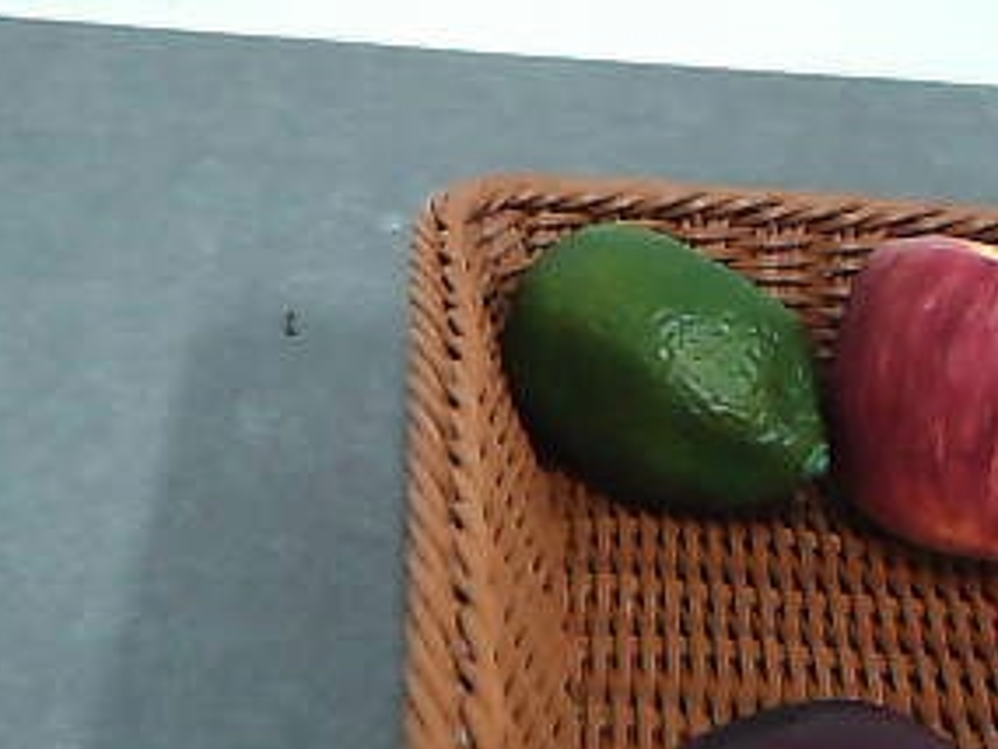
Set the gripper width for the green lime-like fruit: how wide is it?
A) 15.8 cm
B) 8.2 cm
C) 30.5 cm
B)
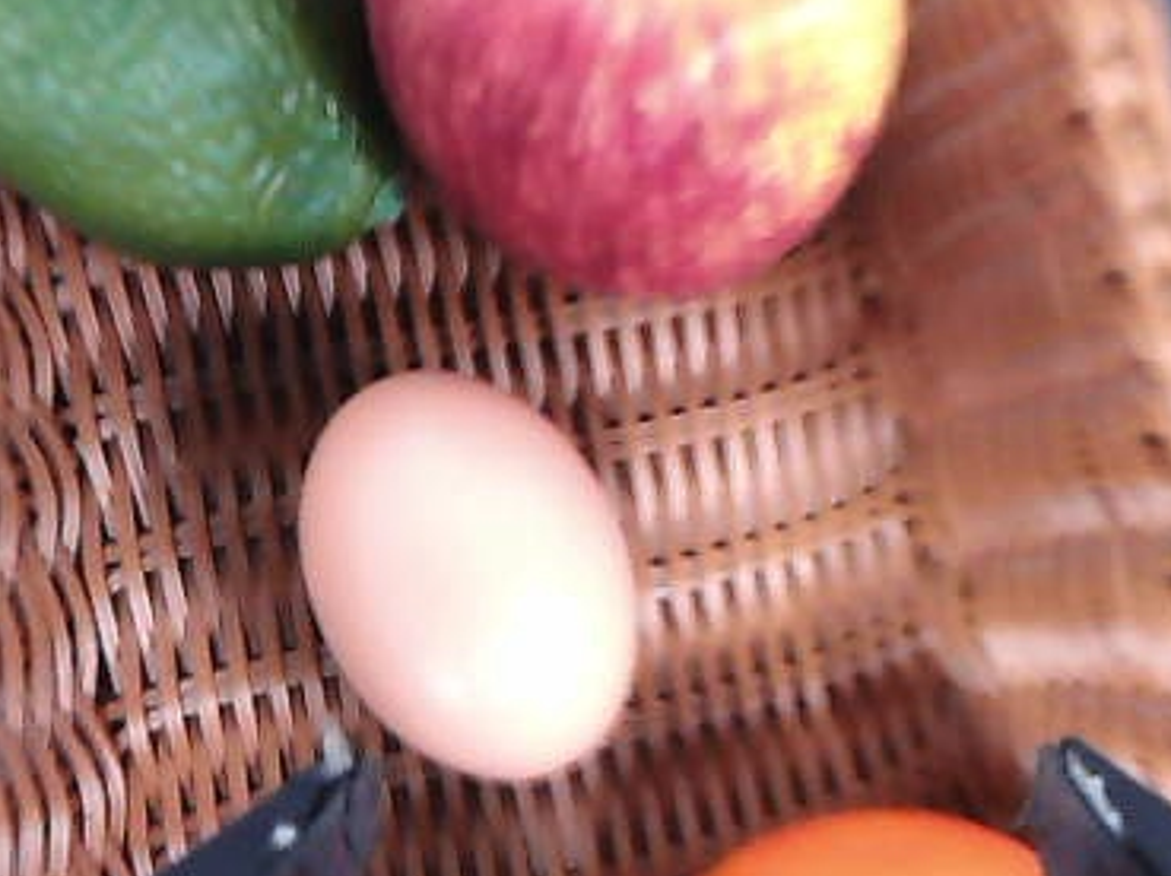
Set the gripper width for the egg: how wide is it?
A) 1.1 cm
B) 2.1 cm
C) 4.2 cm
C)
